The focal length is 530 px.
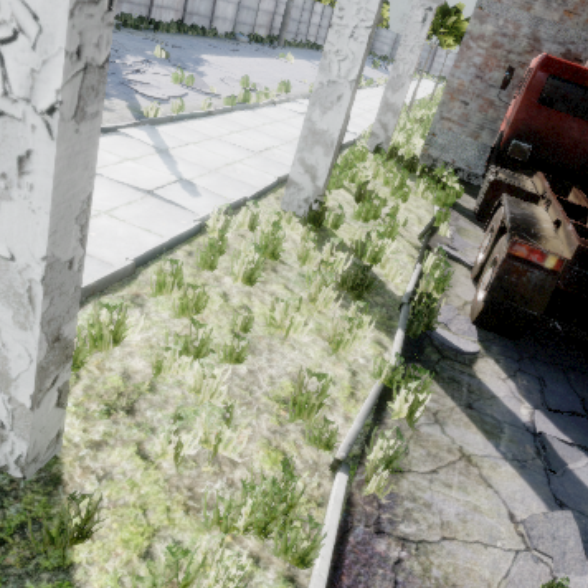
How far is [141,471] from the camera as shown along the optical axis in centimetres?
380

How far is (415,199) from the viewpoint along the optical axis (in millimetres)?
11644

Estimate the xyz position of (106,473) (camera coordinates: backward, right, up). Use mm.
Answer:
(-3727, -1191, -1150)

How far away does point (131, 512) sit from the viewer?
3.52 metres

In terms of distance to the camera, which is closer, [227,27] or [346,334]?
[346,334]

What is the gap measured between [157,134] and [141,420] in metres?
7.54

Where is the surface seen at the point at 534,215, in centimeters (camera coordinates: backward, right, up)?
(-714, 346, 114)

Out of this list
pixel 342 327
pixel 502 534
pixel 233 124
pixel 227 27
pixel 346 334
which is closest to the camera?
pixel 502 534

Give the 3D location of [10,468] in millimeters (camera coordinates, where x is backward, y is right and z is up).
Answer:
(-3550, -1691, -1041)

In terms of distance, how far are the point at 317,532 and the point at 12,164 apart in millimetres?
2632

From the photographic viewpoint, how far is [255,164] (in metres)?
10.6

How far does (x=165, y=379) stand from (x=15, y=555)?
5.51ft

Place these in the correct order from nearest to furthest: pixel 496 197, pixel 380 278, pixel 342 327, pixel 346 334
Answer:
pixel 346 334, pixel 342 327, pixel 380 278, pixel 496 197

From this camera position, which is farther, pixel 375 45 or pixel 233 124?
pixel 375 45

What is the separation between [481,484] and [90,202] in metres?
3.69

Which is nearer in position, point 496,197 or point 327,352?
point 327,352

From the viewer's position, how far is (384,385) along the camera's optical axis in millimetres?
5152

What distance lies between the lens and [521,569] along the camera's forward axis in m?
3.73

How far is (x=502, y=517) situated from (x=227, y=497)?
7.12 ft

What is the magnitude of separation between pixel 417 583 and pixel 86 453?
7.71ft

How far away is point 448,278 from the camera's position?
24.3ft

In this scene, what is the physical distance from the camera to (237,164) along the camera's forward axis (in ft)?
33.6

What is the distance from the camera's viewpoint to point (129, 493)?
3640mm
